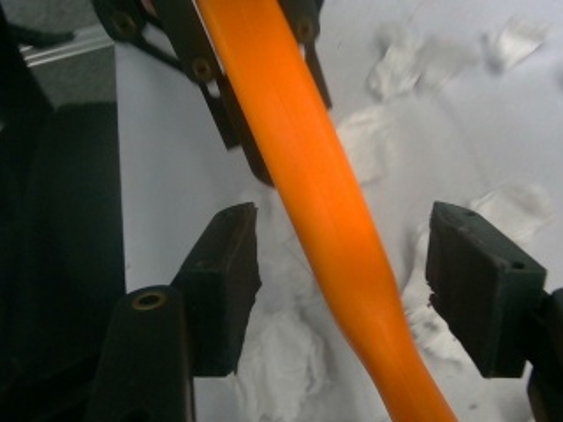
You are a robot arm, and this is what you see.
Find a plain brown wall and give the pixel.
This image doesn't seem to have a plain brown wall in it.
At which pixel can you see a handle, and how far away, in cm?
(324, 203), 8.2 cm
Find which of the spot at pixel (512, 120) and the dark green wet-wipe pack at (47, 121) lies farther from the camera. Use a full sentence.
I can't tell, because I don't see any dark green wet-wipe pack.
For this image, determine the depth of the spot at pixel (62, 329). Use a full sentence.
The range from the camera to the spot at pixel (62, 329) is 25.7 cm.
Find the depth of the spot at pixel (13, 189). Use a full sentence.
Judging by eye, the spot at pixel (13, 189) is 30.0 cm from the camera.
